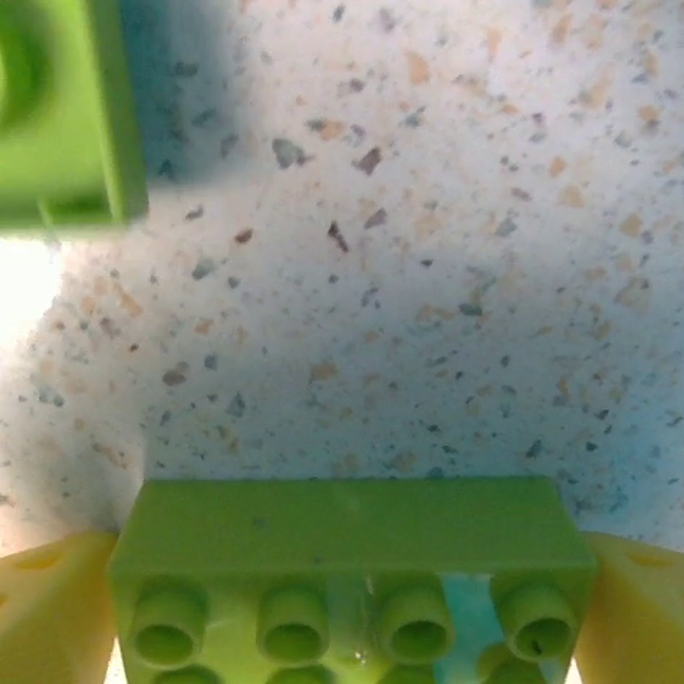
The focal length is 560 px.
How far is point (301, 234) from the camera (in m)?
0.07
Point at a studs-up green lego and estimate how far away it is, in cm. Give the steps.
Position in the image: (253, 585)
Endpoints: (112, 583), (591, 583)
Size in the image = 591 - 112 = 479 px
Real size ~ 6.2 cm
Distance from the camera = focal length * real size / size in the image = 560 * 6.2 / 479 = 7.2 cm
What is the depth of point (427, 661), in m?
0.07
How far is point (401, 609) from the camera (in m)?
0.07
